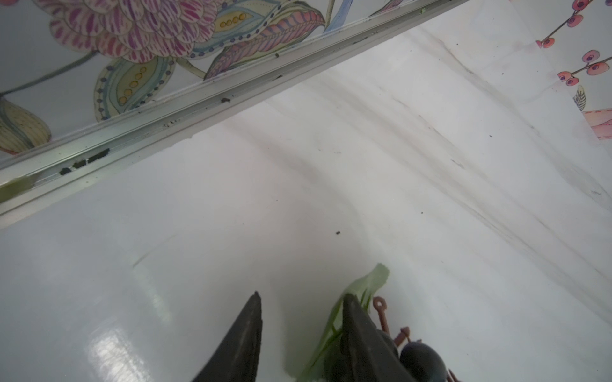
For the spot at pixel (x=485, y=169) versus the spot at pixel (x=297, y=104), the deeper object is the spot at pixel (x=485, y=169).
From the viewpoint of this photo, the spot at pixel (x=461, y=207) is eighteen centimetres away.
The additional distance from the camera to the spot at pixel (x=556, y=169), beyond the spot at pixel (x=459, y=137), is four centimetres.
From where the picture was taken, the spot at pixel (x=157, y=29) is about thirteen centimetres away.
The real-world distance between the spot at pixel (x=485, y=169) and the spot at pixel (x=297, y=104) is approximately nineteen centimetres.
The distance between the lens and the spot at pixel (x=327, y=102) is sixteen centimetres.
The straight-line distance between the spot at pixel (x=461, y=207) and the spot at pixel (x=327, y=102) is fourteen centimetres.
